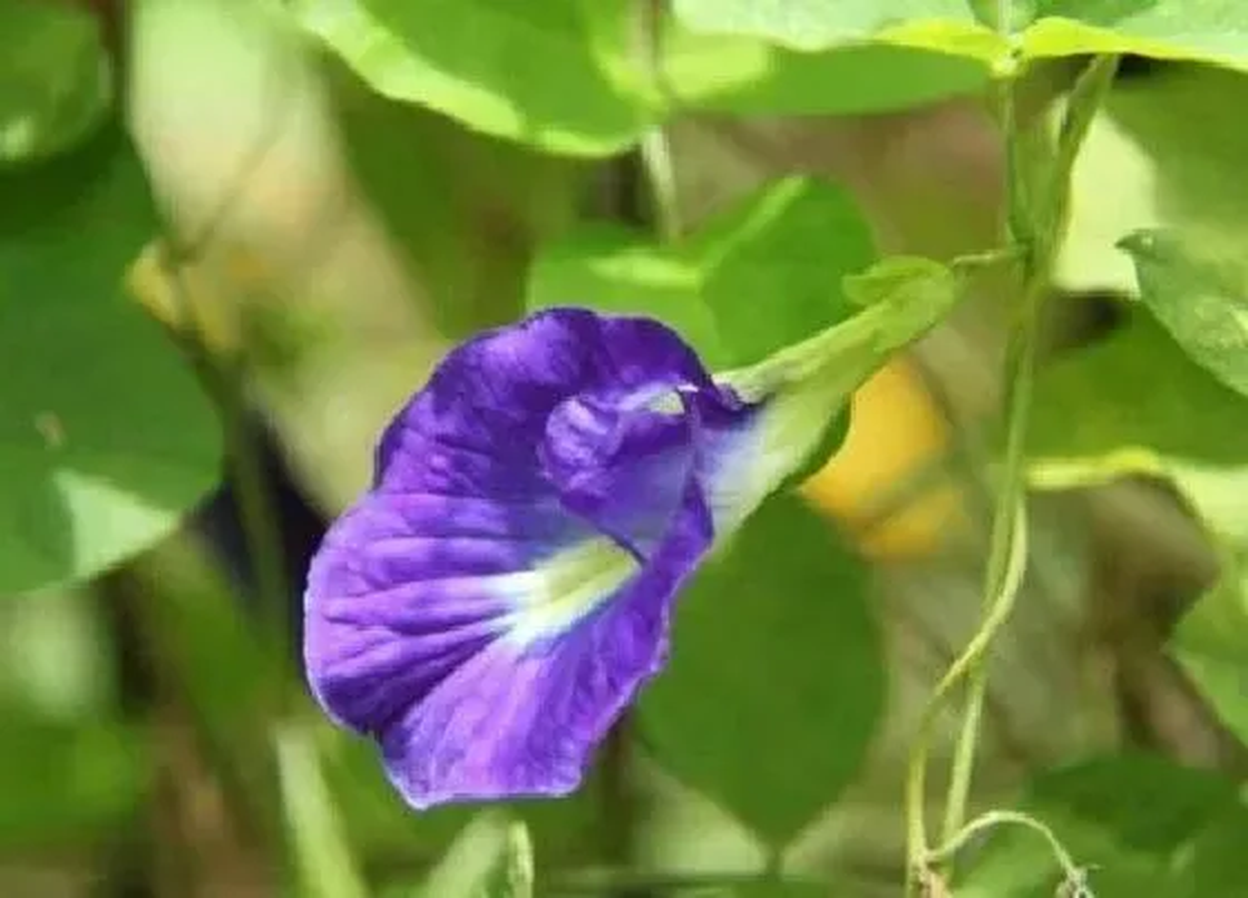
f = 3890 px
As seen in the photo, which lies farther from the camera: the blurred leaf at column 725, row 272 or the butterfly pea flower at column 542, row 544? blurred leaf
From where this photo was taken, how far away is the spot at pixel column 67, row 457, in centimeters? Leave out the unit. 36.6
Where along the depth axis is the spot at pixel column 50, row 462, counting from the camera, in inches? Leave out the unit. 14.4
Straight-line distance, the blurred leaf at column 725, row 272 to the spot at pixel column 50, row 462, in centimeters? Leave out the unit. 6.6
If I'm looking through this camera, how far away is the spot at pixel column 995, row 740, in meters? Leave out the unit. 0.519
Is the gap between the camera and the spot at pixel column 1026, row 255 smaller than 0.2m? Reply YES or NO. NO.
